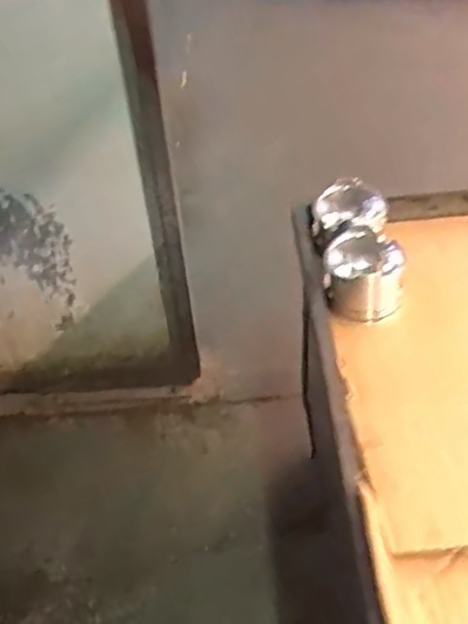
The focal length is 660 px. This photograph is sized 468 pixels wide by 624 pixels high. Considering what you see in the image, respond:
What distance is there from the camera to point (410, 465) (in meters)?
0.789

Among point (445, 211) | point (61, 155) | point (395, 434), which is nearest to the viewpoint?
point (395, 434)

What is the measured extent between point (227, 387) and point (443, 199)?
804 millimetres

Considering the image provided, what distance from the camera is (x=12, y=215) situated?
4.478 ft

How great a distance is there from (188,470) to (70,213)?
65.1 cm

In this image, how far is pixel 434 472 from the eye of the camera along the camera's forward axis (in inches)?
30.81

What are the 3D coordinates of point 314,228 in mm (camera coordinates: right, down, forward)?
(125, -131, 1033)

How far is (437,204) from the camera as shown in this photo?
1105mm

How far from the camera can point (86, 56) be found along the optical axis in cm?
119.2

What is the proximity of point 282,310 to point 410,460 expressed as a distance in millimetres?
930

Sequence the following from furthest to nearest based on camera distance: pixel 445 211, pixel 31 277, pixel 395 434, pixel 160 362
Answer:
pixel 160 362 → pixel 31 277 → pixel 445 211 → pixel 395 434

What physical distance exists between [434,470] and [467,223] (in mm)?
467

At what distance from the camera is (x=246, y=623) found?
1.283 m

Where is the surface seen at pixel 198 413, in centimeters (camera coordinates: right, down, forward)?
(-8.7, 25.0, 166.4)

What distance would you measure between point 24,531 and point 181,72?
1.991 meters

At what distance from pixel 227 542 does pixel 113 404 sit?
1.620 feet

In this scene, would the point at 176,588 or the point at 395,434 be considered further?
the point at 176,588

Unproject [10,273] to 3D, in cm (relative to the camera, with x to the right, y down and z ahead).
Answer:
(-49.0, -8.5, 145.1)

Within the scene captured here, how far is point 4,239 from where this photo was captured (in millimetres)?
1388

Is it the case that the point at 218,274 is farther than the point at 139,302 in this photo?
Yes

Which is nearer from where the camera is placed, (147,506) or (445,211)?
(445,211)

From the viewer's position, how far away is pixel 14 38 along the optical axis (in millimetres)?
1161

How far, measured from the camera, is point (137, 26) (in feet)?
3.644
